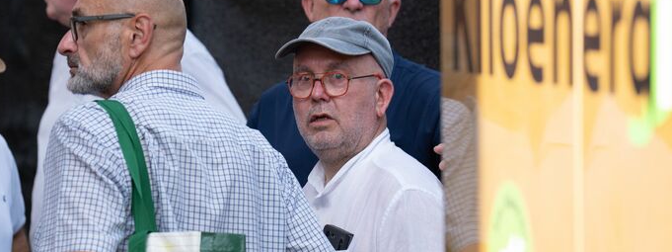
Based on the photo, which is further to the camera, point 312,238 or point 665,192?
point 312,238

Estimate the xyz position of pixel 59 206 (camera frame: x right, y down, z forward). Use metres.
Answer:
(-0.54, 0.16, 5.28)

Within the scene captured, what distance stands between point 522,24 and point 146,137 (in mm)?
2351

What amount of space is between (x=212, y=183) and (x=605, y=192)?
107 inches

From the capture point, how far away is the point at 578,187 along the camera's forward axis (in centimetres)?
305

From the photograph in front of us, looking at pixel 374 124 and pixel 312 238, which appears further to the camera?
pixel 374 124

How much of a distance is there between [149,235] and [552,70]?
235 centimetres

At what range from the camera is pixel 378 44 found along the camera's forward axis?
24.8 feet

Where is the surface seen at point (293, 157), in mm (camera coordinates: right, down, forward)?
(-130, 97, 8327)

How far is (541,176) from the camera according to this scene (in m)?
3.15

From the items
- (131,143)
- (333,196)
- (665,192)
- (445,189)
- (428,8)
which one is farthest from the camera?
(428,8)

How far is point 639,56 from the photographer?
282 cm

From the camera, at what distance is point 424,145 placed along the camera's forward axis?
8.28m

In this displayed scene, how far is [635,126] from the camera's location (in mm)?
2839

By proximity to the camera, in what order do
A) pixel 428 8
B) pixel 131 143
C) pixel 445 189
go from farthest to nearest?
pixel 428 8, pixel 131 143, pixel 445 189

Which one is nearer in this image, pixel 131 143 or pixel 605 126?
pixel 605 126

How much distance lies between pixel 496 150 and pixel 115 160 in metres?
2.17

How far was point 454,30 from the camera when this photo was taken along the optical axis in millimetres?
3364

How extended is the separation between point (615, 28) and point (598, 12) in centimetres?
7

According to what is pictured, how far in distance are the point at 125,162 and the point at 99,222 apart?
17 centimetres

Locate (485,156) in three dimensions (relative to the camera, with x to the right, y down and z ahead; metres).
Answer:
(0.18, 0.04, 3.26)

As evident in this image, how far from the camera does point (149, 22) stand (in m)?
6.14

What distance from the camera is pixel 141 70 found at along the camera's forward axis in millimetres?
6057
